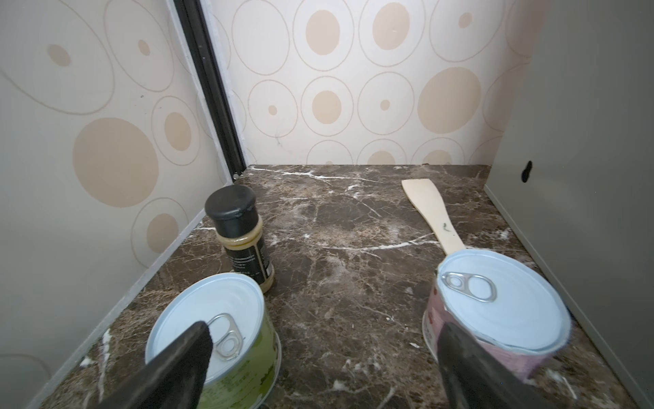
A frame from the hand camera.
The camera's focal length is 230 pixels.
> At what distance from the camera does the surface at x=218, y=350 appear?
0.142 m from the camera.
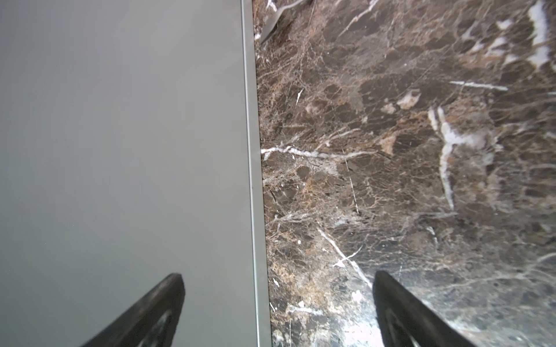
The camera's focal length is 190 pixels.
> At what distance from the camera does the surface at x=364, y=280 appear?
0.168 m from the camera.
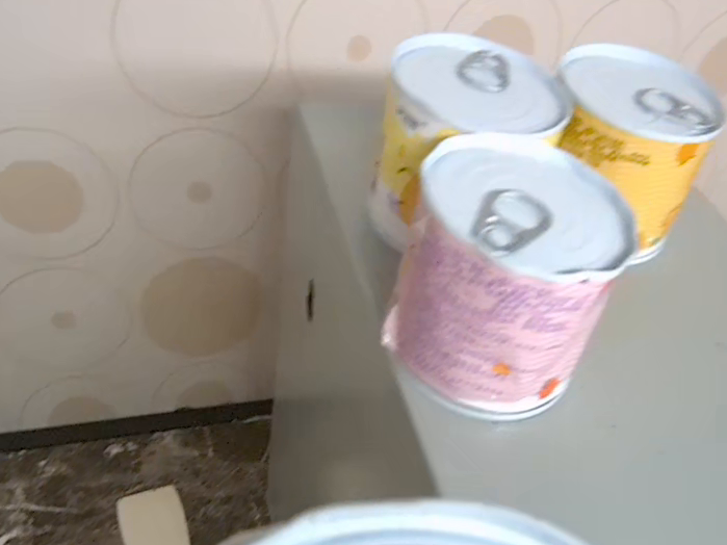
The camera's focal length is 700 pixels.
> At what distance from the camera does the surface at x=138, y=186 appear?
0.546 m from the camera.
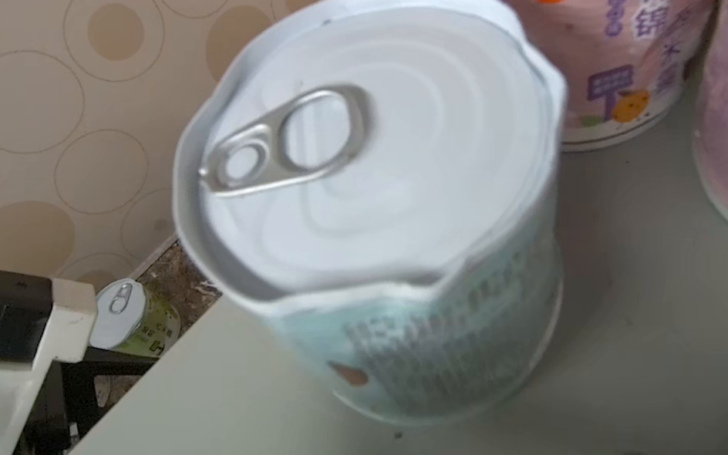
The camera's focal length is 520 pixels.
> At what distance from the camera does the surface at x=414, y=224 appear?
0.084 m from the camera.
